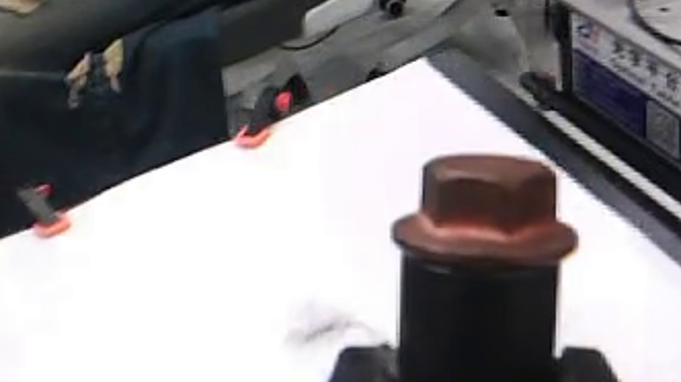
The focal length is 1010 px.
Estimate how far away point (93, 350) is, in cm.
53.2
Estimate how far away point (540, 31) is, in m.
0.72
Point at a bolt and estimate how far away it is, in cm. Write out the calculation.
Location: (489, 204)
Opposite edges: (485, 157), (485, 259)
Apparent size = 259 - 157 = 102 px
True size ≈ 1.2 cm
Distance from the camera = focal length · true size / apparent size = 1010 · 1.2 / 102 = 11.9 cm
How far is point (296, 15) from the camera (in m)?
1.45
